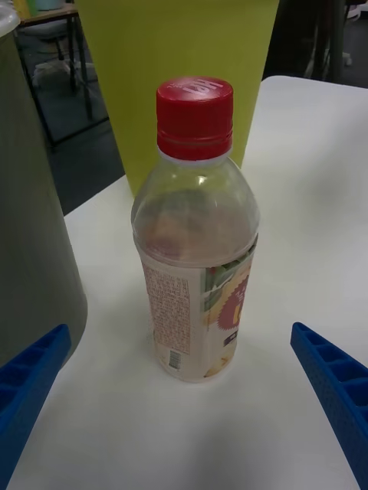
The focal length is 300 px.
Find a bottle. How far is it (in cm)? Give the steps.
Pixel: (198, 253)
Endpoints: (134, 240), (259, 215)
Span in pixels = sqrt((259 - 134)^2 + (240 - 215)^2) = 127 px
True span: about 6.4 cm
Distance from the camera = focal length * true span / span in pixels = 300 * 6.4 / 127 = 15.1 cm
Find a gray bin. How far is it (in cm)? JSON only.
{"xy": [31, 230], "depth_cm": 17.1}
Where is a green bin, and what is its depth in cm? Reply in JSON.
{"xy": [175, 47], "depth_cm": 24.4}
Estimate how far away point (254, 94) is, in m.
0.314
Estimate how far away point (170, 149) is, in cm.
12.1
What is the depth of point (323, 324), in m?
0.277
